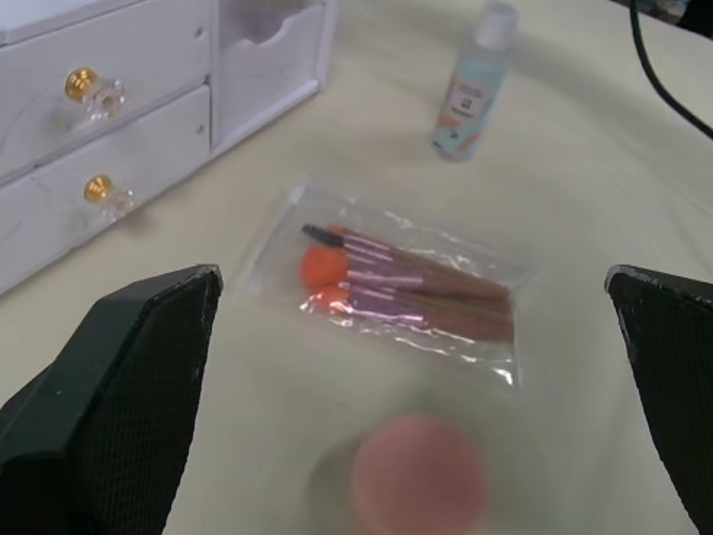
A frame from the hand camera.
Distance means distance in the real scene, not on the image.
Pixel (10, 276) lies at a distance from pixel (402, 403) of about 18.4cm.
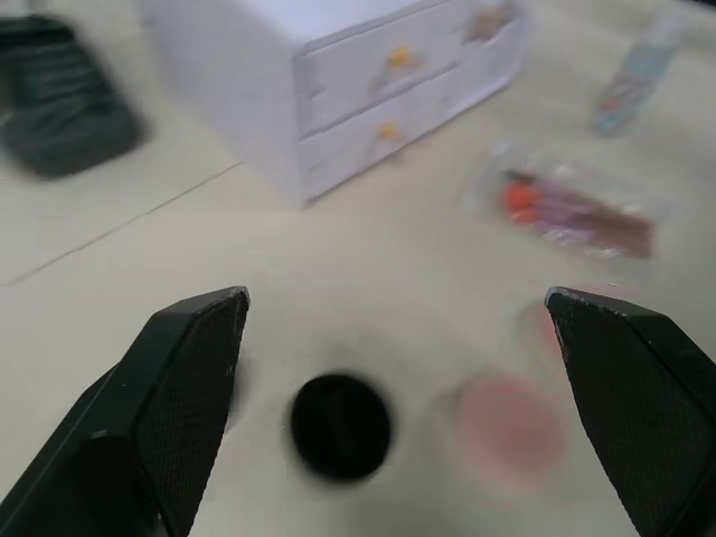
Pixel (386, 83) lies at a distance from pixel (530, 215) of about 14.2cm.
